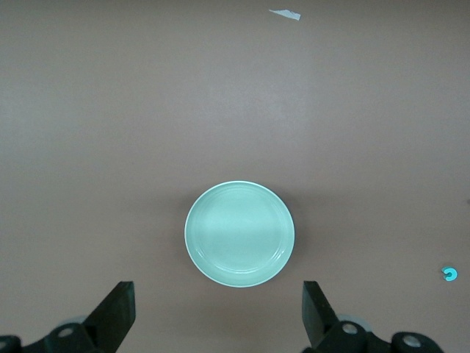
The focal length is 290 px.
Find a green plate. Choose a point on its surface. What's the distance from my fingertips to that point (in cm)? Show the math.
Where the fingertips would meet: at (219, 287), depth ≈ 16.4 cm
Green plate: at (239, 229), depth ≈ 52.6 cm
Forward = object depth - fingertip depth = 52.6 - 16.4 = 36.2 cm
Right of the fingertips ≈ 1.4 cm
Down from the fingertips ≈ 3.0 cm
Distance = √(forward² + right² + down²) = √(36.2² + 1.4² + 3.0²) = 36.4 cm
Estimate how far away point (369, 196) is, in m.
0.51
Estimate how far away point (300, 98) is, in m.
0.49
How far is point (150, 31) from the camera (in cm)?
49.5
